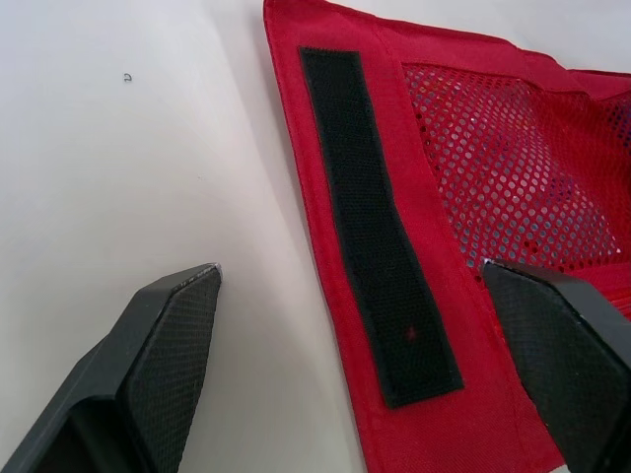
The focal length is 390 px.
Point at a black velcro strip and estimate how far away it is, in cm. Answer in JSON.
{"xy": [376, 275], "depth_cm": 10.9}
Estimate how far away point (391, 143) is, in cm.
13.0
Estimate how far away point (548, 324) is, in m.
0.073
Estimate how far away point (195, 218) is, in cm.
10.3
